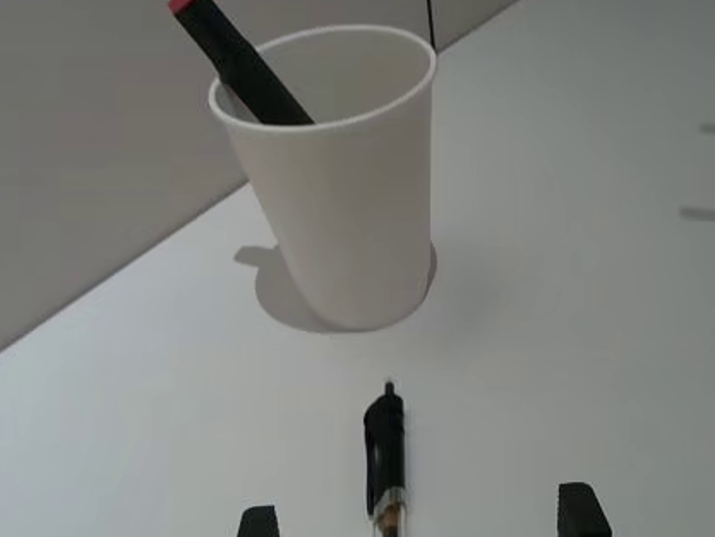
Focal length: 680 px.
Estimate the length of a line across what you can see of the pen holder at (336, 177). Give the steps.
Actual size ≈ 12.8 cm
Opposite edges: (314, 311), (324, 27)
Size in the image = √((324 - 314)² + (311 - 27)²) = 284 px
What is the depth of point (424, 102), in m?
0.254
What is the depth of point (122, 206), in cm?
37.6
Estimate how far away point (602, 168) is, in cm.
39.9
